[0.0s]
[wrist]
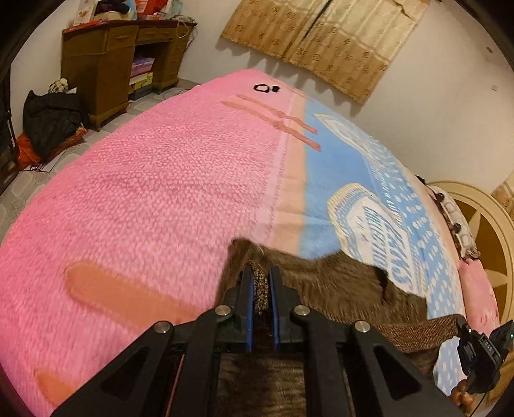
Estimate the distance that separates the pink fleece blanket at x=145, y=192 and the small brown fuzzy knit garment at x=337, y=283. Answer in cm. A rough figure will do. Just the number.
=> 26
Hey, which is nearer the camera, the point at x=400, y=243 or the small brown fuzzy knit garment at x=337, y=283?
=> small brown fuzzy knit garment at x=337, y=283
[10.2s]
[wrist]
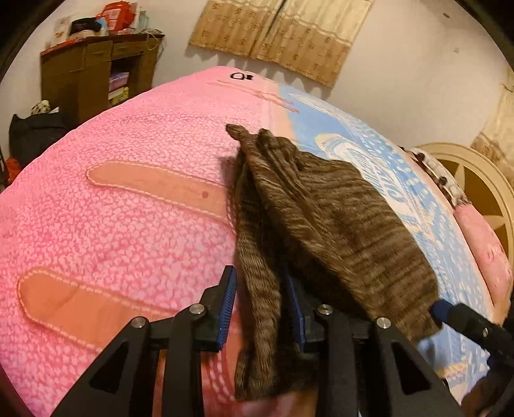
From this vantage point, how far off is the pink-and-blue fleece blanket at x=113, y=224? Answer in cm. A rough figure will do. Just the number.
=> 11
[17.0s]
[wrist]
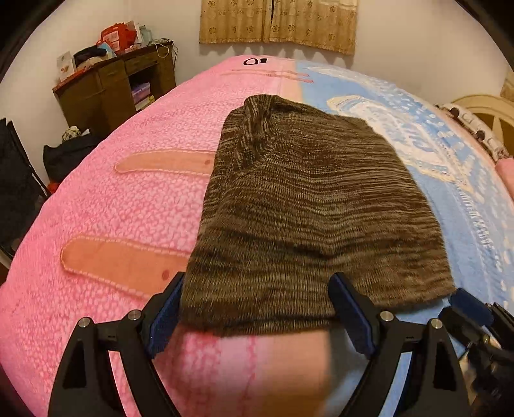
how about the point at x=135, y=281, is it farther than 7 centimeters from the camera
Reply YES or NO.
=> YES
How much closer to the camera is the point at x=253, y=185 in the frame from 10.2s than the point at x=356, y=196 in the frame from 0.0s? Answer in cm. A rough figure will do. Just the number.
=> 24
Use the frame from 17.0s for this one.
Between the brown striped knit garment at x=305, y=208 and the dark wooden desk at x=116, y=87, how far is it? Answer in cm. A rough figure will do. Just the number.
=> 156
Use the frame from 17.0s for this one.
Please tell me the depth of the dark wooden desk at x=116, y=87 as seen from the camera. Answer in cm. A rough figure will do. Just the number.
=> 85
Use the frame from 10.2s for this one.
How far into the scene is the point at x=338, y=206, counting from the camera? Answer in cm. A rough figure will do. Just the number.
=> 17
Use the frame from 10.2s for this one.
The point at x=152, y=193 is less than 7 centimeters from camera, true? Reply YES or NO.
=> NO
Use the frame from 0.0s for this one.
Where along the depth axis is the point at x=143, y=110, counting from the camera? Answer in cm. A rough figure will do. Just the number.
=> 118
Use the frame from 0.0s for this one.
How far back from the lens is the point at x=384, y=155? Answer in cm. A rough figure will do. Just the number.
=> 87
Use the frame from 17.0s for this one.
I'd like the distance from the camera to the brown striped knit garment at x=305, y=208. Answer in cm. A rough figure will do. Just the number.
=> 13
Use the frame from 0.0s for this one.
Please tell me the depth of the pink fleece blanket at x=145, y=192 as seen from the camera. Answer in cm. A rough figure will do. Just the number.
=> 19
